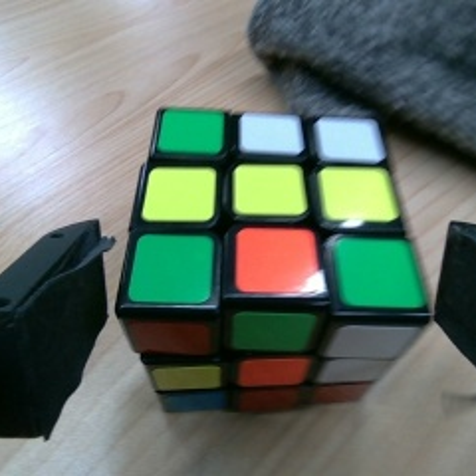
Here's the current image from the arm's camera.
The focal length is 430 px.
The distance between the lens and the cube is 7.5 cm.
The width across the cube works out to 5.0 cm.
